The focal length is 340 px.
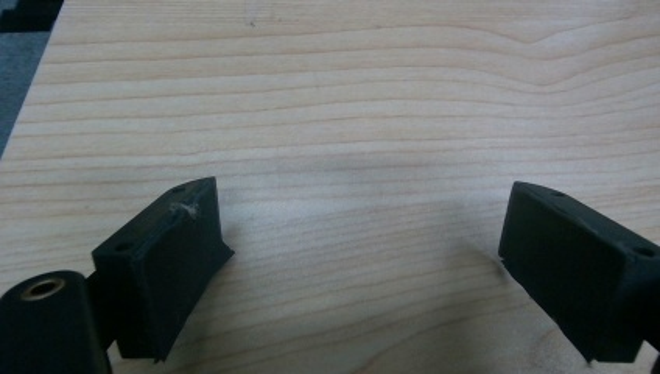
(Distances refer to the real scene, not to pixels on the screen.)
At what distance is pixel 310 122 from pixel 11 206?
4.03 inches

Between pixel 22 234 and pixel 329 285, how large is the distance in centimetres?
9.7

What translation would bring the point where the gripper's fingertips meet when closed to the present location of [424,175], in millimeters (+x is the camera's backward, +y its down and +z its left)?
(-5, -12, -23)

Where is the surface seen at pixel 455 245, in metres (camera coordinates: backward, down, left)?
(-0.107, 0.018, -0.040)

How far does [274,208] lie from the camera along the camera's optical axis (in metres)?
0.112

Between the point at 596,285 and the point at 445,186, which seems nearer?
the point at 596,285

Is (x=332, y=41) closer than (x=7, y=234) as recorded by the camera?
No

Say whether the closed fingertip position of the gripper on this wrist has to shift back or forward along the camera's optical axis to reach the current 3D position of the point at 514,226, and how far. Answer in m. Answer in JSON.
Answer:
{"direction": "back", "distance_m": 0.028}

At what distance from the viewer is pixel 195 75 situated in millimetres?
135

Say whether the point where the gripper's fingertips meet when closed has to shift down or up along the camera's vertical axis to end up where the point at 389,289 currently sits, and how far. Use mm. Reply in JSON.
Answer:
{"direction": "down", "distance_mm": 23}

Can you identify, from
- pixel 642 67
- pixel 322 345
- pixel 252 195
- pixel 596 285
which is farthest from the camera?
pixel 642 67

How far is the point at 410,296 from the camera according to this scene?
100 millimetres

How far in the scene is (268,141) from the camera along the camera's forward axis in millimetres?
123

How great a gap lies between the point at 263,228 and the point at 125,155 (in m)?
0.057

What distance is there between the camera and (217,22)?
147 mm

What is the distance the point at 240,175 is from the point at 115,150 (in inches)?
1.81

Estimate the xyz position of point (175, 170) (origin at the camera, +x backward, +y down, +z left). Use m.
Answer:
(-0.116, -0.006, 0.054)

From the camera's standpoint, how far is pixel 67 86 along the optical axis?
0.130m

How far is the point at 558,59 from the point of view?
14.5 centimetres

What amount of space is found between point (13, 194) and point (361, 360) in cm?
12.3

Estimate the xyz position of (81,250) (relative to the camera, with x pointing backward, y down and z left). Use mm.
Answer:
(-103, 19, 77)

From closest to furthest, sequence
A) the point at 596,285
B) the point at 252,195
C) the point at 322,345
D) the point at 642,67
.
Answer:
the point at 596,285 → the point at 322,345 → the point at 252,195 → the point at 642,67

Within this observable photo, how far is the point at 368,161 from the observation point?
12.0 cm

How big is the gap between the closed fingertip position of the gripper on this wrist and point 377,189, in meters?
0.010

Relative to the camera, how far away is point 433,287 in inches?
3.98

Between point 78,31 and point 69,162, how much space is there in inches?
2.58

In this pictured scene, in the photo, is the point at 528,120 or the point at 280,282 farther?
the point at 528,120
